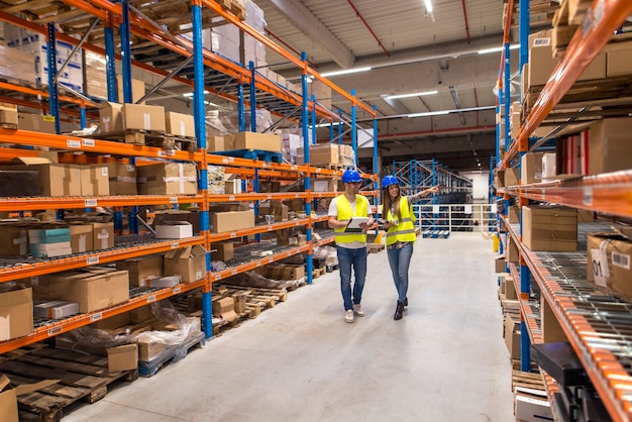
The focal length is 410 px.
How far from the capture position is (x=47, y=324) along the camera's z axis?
3438mm

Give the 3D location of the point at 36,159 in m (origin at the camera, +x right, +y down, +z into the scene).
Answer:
(-2.77, -0.52, 4.08)

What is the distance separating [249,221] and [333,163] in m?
3.41

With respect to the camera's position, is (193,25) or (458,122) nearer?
(193,25)

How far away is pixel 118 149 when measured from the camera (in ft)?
13.2

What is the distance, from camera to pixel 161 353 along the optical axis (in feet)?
14.2

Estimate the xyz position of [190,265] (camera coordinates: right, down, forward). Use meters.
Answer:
(-1.50, 0.64, 4.91)

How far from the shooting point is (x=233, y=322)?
18.6 feet

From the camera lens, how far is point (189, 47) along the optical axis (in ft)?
18.1

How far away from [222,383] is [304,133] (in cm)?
531

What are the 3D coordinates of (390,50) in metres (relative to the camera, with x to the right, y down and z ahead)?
(2.26, -4.88, 12.55)

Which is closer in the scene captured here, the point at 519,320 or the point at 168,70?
the point at 519,320

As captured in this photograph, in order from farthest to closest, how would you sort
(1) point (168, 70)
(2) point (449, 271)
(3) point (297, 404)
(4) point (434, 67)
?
(4) point (434, 67) → (2) point (449, 271) → (1) point (168, 70) → (3) point (297, 404)

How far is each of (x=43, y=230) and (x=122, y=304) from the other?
100cm

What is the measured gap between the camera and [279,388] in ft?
12.8

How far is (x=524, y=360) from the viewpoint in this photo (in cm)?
365

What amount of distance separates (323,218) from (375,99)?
10.1 m

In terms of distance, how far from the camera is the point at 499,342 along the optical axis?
4.88m

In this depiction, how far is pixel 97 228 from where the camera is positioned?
164 inches

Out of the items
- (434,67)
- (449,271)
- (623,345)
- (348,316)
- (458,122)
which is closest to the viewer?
(623,345)

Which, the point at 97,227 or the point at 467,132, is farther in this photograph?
the point at 467,132

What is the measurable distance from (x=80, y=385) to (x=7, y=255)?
4.51 feet

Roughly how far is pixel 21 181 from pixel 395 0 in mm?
8635
